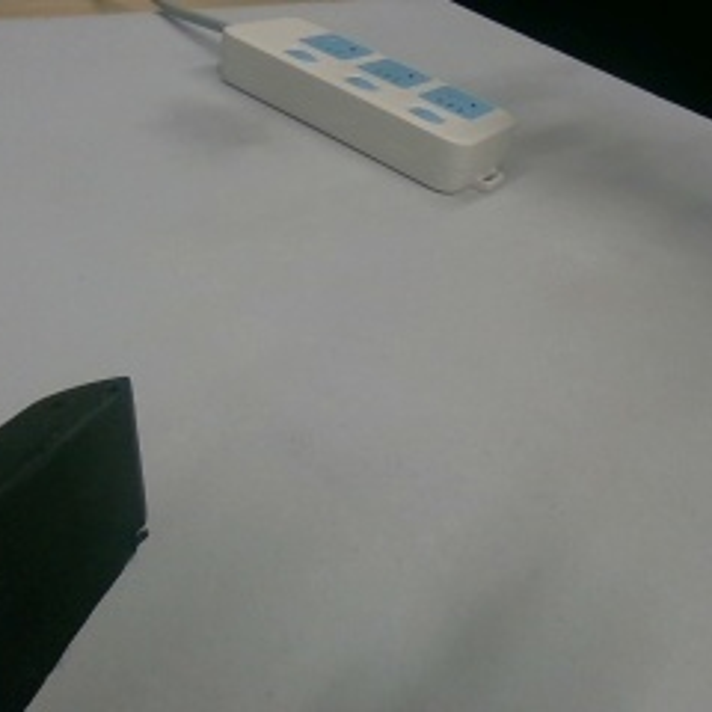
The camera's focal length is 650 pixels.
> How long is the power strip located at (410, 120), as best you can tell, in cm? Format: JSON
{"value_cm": 17.0}
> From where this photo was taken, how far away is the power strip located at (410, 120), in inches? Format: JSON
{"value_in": 12.5}
